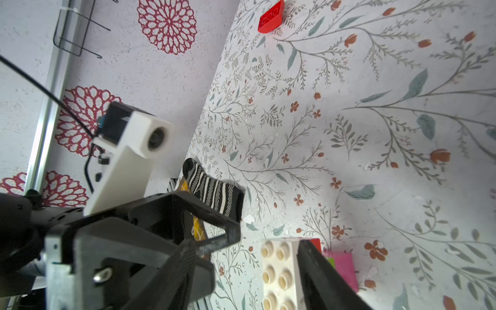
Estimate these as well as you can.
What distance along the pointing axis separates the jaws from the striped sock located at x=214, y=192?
263 millimetres

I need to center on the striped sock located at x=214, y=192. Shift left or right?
left

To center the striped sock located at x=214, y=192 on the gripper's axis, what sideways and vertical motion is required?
left by 77 millimetres and down by 174 millimetres

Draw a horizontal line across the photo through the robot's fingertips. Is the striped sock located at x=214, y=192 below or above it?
above

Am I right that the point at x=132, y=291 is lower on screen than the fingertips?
yes

